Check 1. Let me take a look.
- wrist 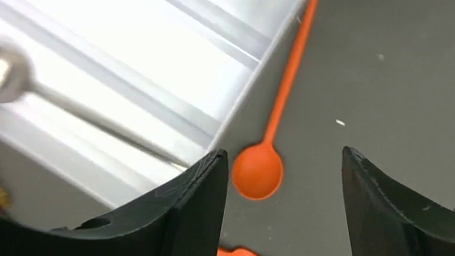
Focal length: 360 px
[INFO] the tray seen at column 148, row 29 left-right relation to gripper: Left.
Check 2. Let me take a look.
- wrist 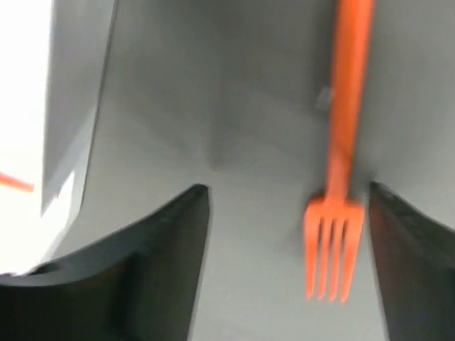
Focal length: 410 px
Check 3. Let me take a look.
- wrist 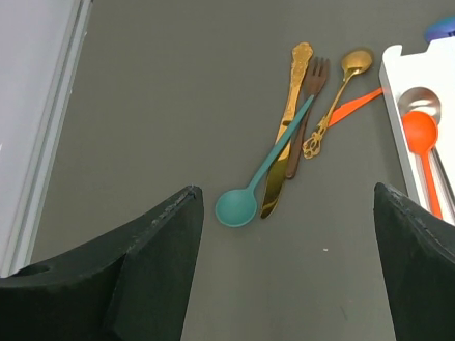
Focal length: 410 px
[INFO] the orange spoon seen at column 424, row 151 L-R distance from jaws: Right: 14 centimetres.
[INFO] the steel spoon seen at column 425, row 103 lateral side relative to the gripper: Right.
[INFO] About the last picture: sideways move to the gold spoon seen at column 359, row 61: Right: 9 centimetres.
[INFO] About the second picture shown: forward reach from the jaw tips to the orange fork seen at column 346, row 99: 1 centimetre.
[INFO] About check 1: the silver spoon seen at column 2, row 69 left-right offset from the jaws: Left: 23 centimetres.
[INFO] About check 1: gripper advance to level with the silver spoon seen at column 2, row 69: 13 centimetres.
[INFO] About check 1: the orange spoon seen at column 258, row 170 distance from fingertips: 16 centimetres.
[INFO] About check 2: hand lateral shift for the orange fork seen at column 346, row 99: Right: 2 centimetres.
